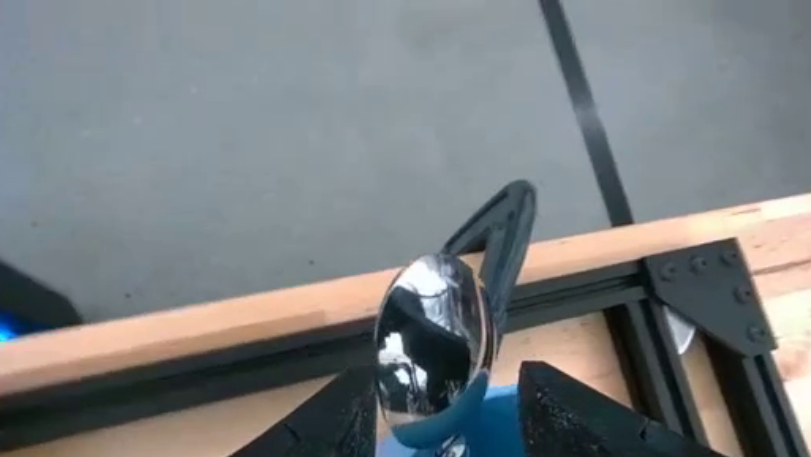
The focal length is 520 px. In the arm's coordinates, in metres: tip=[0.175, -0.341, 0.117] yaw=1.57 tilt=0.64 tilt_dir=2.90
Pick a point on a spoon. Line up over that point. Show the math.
Spoon: pixel (433, 340)
Spot straight below the gripper: (454, 376)
Error right in the picture ≈ -0.007 m
Error up in the picture ≈ 0.006 m
Picture right, in the arm's axes = (cos(yaw), sin(yaw)) = (cos(1.57), sin(1.57)) = (0.001, 1.000)
Picture up, in the arm's axes = (-sin(yaw), cos(yaw)) = (-1.000, 0.001)
Move = error right × picture right + error up × picture up = -0.007 × (0.001, 1.000) + 0.006 × (-1.000, 0.001) = (-0.006, -0.007) m
Target = tip + move = (0.175, -0.341) + (-0.006, -0.007) = (0.169, -0.348) m
Distance to move = √((-0.006)² + (-0.007)²) = 0.009 m
Already lined up (within 0.02 m)? 0.009 < 0.02, so yes
